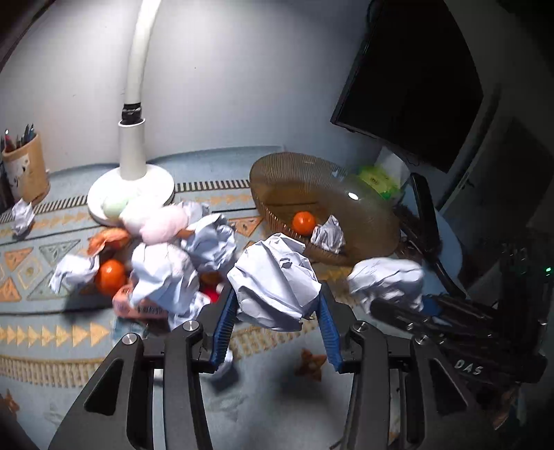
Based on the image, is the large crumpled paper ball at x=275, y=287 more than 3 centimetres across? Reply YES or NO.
YES

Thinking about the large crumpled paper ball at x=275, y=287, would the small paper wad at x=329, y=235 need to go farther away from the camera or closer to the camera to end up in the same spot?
closer

